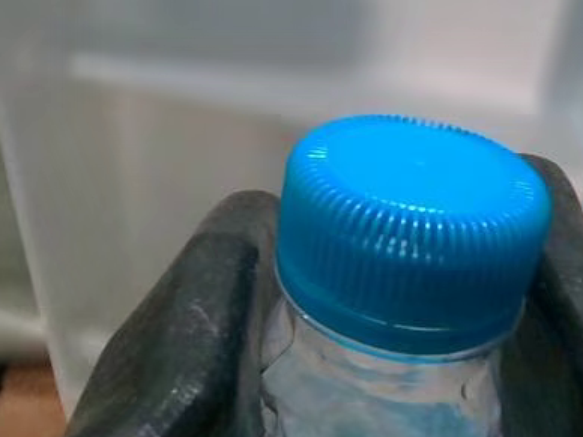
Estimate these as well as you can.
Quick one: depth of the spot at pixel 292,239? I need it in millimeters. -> Somewhere near 69 millimeters.
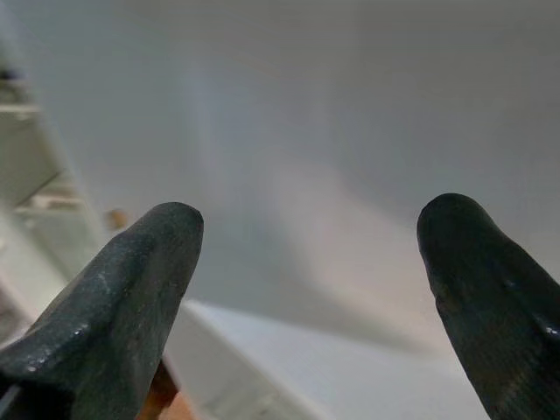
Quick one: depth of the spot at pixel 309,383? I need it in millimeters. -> Somewhere near 170 millimeters.
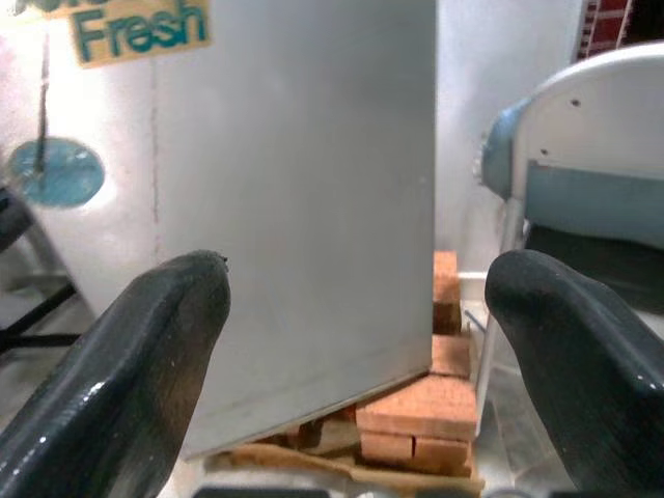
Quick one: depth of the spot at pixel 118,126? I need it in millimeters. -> Somewhere near 372 millimeters.
